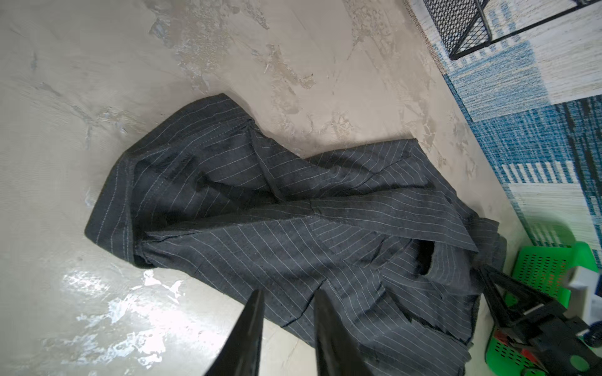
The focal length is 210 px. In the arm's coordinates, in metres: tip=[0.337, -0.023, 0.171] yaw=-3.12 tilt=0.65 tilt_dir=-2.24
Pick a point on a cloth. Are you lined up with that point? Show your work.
Cloth: pixel (352, 222)
Going straight down, the gripper lands at: (230, 238)
Error right in the image ≈ 0.152 m
Error up in the image ≈ 0.005 m
Image right, in the arm's axes = (cos(yaw), sin(yaw)) = (cos(-3.12), sin(-3.12)) = (-1.000, -0.022)
Image up, in the arm's axes = (-sin(yaw), cos(yaw)) = (0.022, -1.000)
Move = error right × image right + error up × image up = 0.152 × (-1.000, -0.022) + 0.005 × (0.022, -1.000) = (-0.152, -0.008) m
Goal = tip + move = (0.337, -0.023) + (-0.152, -0.008) = (0.185, -0.031) m
Distance to move = √((-0.152)² + (-0.008)²) = 0.152 m
Lined up (within 0.02 m)? 0.152 ≥ 0.02, so no
